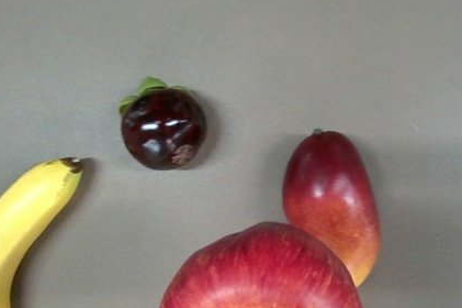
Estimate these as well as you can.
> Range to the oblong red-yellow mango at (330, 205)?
approximately 29.2 cm
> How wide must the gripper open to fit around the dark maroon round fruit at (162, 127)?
approximately 5.8 cm
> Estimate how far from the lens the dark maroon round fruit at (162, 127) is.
approximately 29.2 cm
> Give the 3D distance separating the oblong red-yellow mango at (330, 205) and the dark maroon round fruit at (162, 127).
approximately 12.7 cm
